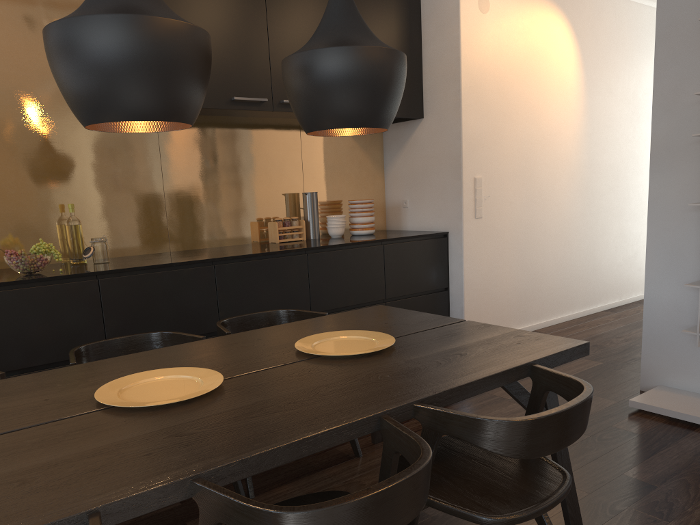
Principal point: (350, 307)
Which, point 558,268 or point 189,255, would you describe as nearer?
point 189,255

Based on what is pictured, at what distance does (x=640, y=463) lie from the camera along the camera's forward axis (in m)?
2.62

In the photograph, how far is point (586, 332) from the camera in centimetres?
492

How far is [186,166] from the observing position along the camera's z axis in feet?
13.0

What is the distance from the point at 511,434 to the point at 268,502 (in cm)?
133

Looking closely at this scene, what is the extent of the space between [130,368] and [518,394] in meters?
1.27

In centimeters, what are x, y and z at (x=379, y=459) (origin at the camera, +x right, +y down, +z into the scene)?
(13, 70, 278)

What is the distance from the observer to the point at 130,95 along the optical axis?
1.44 metres

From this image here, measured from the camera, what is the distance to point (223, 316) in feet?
11.4

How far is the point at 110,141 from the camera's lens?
3645 millimetres

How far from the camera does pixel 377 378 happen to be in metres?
1.76

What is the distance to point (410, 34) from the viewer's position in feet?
14.3

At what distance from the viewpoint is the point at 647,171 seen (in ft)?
19.4

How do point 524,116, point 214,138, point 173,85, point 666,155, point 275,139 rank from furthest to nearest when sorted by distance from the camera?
point 524,116
point 275,139
point 214,138
point 666,155
point 173,85

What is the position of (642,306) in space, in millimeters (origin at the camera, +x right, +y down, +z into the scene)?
(2802, -13, 5796)

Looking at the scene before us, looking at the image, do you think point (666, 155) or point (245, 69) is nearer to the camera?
point (666, 155)

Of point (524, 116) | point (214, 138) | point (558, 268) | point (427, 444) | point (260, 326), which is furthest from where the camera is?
point (558, 268)

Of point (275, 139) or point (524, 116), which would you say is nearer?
point (275, 139)

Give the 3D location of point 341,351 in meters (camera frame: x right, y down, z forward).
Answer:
(-0.03, 0.15, 2.07)

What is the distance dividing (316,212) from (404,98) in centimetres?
105

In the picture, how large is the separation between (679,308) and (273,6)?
2931 mm

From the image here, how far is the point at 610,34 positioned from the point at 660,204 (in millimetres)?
2756

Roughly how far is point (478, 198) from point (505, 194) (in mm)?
318
